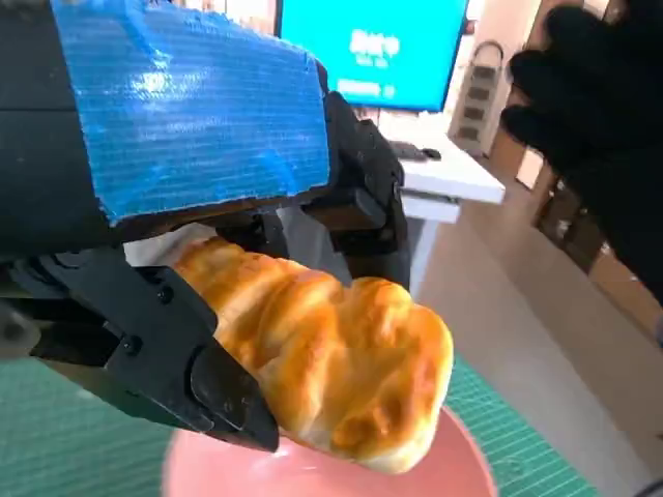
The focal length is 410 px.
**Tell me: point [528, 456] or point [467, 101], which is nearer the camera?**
point [528, 456]

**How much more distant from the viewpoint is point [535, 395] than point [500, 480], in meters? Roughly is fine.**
1.4 meters

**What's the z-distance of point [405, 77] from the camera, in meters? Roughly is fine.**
1.2 meters

